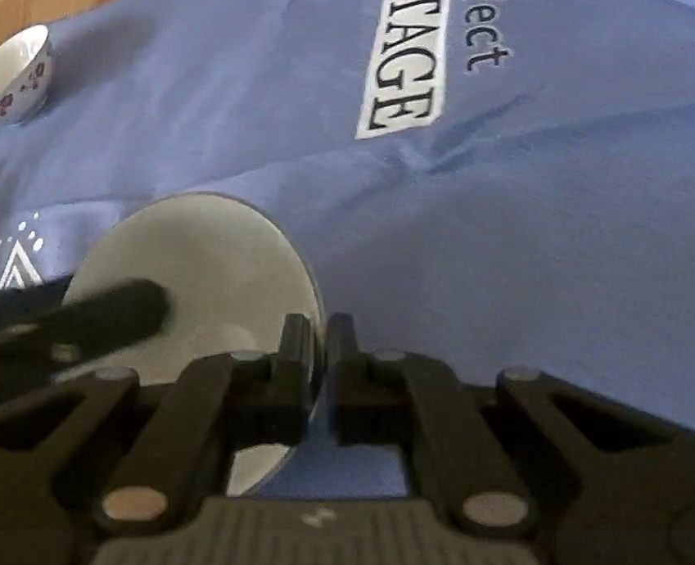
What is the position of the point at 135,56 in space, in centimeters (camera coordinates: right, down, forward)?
(-13.4, -14.0, 34.9)

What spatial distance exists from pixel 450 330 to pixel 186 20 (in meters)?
0.281

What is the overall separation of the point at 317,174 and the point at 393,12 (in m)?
0.105

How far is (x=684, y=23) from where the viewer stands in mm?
199

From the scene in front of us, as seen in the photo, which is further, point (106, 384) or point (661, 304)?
point (661, 304)

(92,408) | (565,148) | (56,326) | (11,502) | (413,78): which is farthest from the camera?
(413,78)

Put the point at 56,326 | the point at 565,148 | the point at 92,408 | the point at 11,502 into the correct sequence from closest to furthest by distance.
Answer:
the point at 11,502 < the point at 92,408 < the point at 56,326 < the point at 565,148

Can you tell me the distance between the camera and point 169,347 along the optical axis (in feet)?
0.555

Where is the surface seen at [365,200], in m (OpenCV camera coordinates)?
(0.006, -0.029, 0.217)

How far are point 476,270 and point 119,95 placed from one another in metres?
0.250

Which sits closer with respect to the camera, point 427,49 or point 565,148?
point 565,148

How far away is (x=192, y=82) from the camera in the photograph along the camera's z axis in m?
0.306

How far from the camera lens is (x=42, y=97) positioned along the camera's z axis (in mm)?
359

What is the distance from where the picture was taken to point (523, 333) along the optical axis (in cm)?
17.1

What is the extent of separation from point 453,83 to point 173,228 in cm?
13.2

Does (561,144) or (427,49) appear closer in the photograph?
(561,144)

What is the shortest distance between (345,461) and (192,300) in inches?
2.44

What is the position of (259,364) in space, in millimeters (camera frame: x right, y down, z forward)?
(-15, 14, 103)

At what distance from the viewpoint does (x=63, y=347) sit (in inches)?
6.01

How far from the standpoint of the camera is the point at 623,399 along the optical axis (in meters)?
0.151

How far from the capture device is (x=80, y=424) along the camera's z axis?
0.073m

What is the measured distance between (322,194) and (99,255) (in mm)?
89

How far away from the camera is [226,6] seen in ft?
1.114
